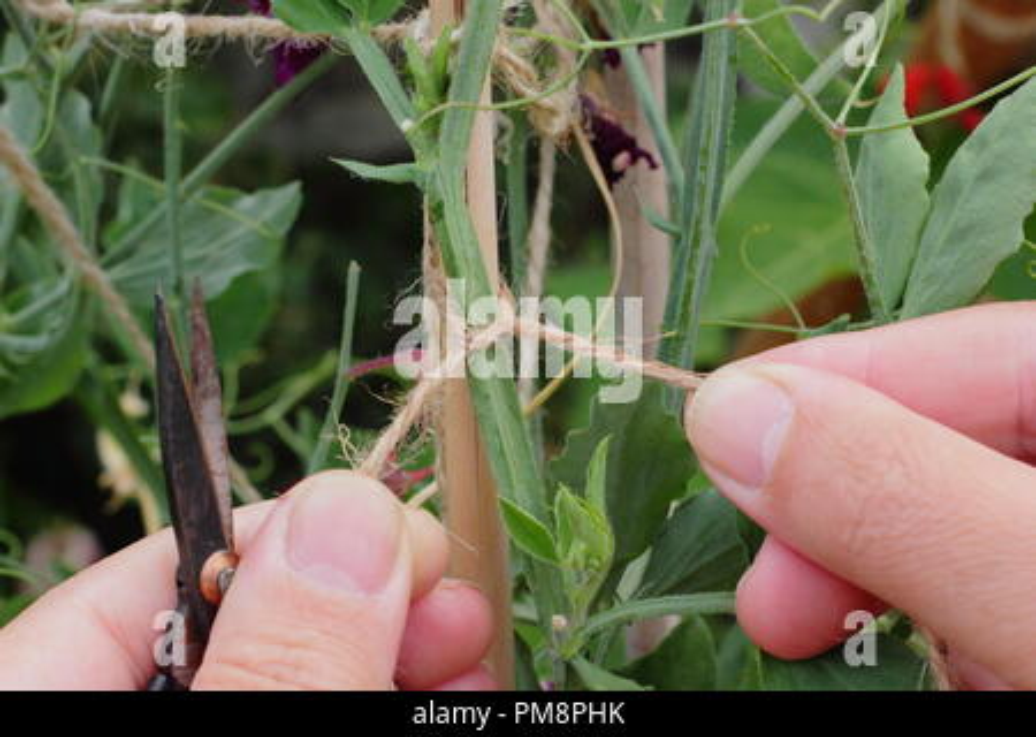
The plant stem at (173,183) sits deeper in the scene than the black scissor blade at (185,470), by 8.1 centimeters.
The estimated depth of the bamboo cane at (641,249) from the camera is 36.5 centimeters.
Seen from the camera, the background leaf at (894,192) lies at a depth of 30.9 centimeters.
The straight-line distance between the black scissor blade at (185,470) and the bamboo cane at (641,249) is 10.5 centimeters.
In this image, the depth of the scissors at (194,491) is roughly 29.0 centimeters.
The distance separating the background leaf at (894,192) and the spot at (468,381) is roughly 6.6 centimeters.
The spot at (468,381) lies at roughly 29.5 centimeters from the camera.
